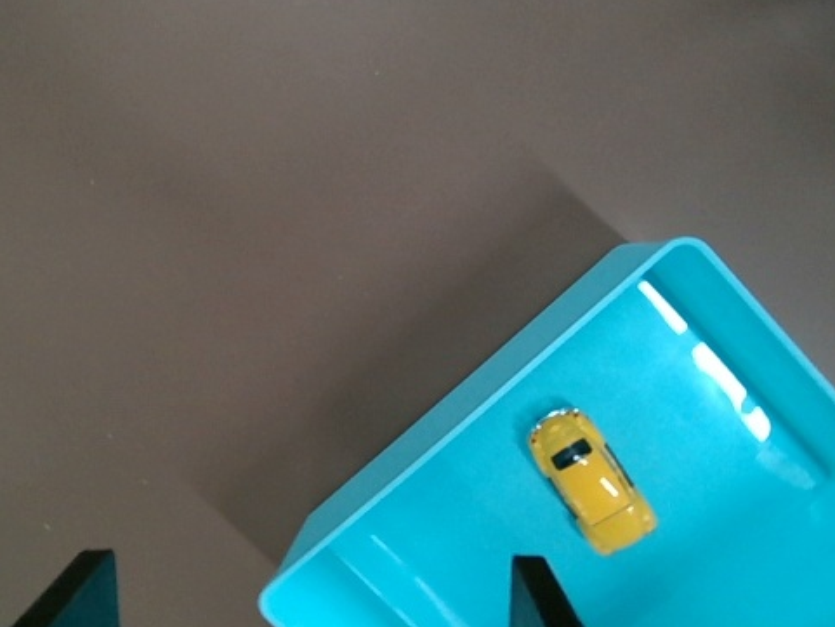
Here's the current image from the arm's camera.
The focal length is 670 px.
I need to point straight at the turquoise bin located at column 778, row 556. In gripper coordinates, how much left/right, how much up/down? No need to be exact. To center the turquoise bin located at column 778, row 556 on the tool axis, the gripper moves 11 inches to the right and 5 inches down.
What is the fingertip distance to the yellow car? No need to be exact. The gap between the jaw tips and the yellow car is about 12 inches.
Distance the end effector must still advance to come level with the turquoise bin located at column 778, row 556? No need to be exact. The along-axis distance from the fingertips to the turquoise bin works out to 10 inches.
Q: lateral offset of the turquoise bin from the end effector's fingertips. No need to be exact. The lateral shift required before the jaws line up with the turquoise bin is 11 inches to the right.
